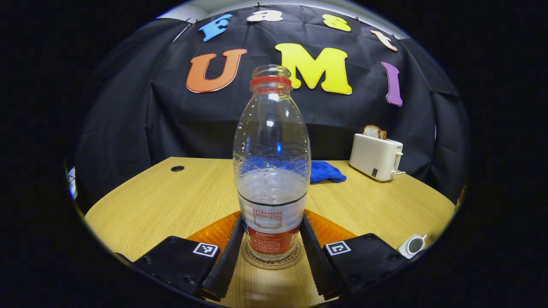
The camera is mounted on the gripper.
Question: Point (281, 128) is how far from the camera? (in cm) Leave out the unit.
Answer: 8

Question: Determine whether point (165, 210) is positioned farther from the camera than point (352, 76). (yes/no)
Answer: No.

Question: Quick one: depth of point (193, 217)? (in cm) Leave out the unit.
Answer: 19

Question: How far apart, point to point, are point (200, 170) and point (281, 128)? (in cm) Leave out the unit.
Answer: 42

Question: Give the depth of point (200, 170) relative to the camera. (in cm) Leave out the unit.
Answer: 41

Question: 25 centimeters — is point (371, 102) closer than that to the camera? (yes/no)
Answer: No.

